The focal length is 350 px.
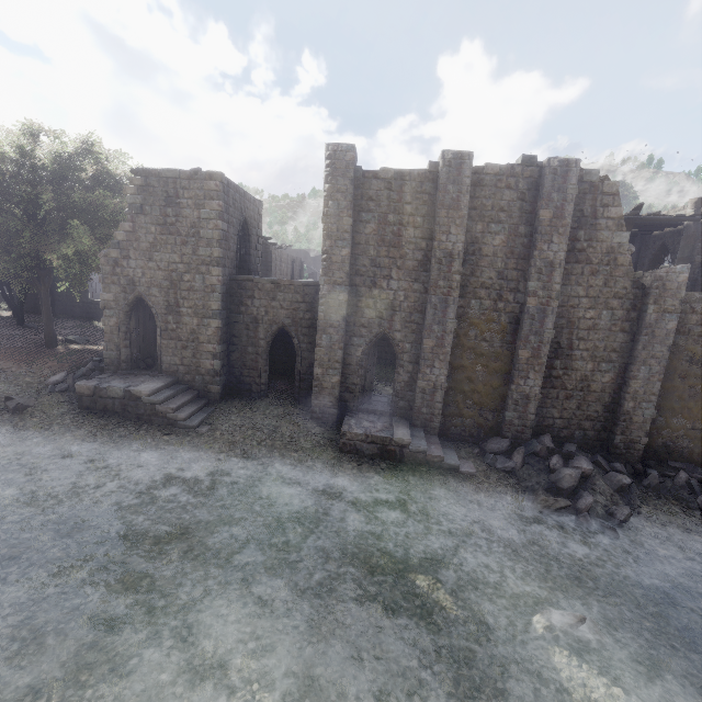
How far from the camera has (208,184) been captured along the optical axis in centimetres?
1588

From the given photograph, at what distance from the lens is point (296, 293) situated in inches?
696

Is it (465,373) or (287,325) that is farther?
(287,325)

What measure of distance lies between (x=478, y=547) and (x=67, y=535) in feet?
41.6

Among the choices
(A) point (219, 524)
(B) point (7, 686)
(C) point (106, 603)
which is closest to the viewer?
(B) point (7, 686)

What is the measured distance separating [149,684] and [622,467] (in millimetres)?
18136

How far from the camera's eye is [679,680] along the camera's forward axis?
8.45 m

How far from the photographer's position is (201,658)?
762 cm

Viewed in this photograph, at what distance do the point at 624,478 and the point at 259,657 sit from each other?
593 inches

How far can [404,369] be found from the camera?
16938 millimetres

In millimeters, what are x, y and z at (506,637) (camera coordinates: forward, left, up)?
(8945, -3956, -7310)

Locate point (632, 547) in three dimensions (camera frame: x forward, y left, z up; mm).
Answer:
(12555, -10063, -7042)

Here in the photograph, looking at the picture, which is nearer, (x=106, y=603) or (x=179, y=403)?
(x=106, y=603)

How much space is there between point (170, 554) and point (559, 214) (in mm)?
18666

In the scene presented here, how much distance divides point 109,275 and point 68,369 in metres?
5.91

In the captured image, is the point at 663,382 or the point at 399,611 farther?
the point at 663,382

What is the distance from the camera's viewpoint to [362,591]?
31.7 ft

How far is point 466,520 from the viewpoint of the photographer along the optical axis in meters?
12.8

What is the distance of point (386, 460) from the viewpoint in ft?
50.4

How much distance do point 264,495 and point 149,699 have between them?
6259 millimetres

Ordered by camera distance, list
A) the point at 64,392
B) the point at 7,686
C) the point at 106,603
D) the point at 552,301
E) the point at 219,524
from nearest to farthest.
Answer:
the point at 7,686, the point at 106,603, the point at 219,524, the point at 552,301, the point at 64,392

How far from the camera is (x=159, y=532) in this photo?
10766mm

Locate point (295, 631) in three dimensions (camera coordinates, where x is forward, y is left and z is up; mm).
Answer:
(8430, 1330, -6731)
